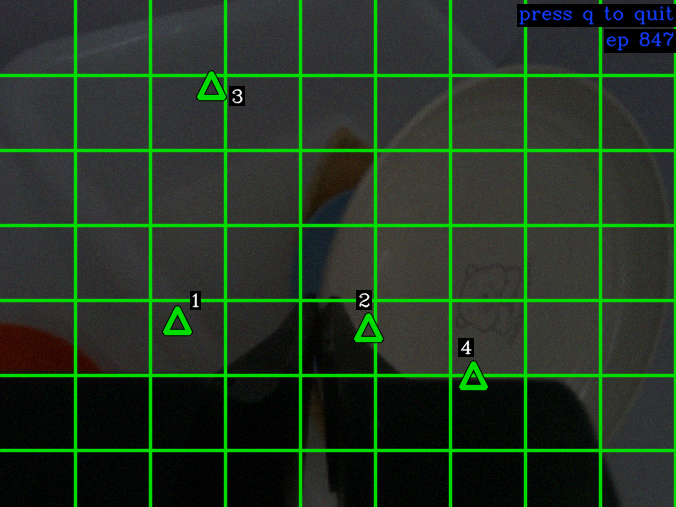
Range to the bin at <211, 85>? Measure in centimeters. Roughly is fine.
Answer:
29
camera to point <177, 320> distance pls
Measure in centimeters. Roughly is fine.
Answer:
17
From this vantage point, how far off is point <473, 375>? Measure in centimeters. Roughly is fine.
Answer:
18
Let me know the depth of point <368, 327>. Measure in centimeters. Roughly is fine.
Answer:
16
